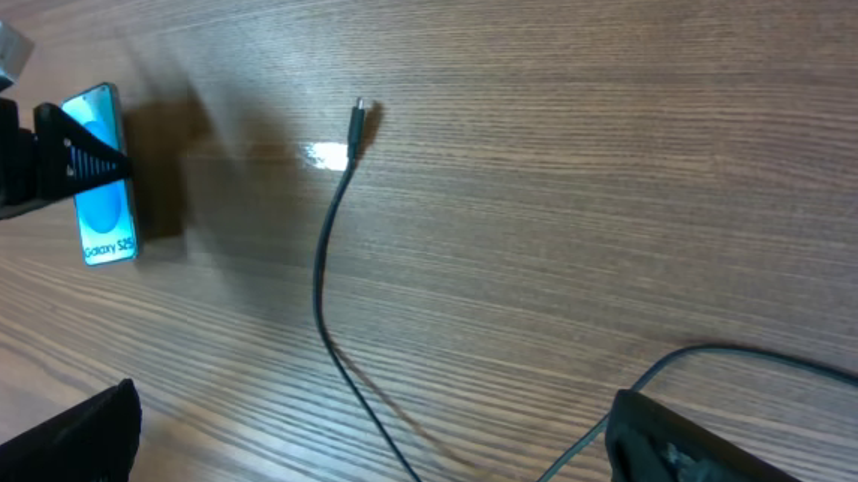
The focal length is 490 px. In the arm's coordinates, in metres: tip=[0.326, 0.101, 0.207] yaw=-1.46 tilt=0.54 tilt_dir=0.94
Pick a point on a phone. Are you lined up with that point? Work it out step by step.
Phone: pixel (104, 204)
Spot straight below the gripper: (521, 269)
Gap right in the picture ~ -0.322 m
Gap up in the picture ~ 0.036 m
Picture right, in the arm's axes = (cos(yaw), sin(yaw)) = (cos(-1.46), sin(-1.46)) = (0.111, -0.994)
Picture up, in the arm's axes = (-sin(yaw), cos(yaw)) = (0.994, 0.111)
Move = gap right * picture right + gap up * picture up = -0.322 * (0.111, -0.994) + 0.036 * (0.994, 0.111) = (0.000, 0.324) m
Target = tip + move = (0.326, 0.101) + (0.000, 0.324) = (0.326, 0.425) m
Length of the move = sqrt(0.000**2 + 0.324**2) = 0.324 m
Lined up (within 0.02 m)? 0.324 >= 0.02, so no
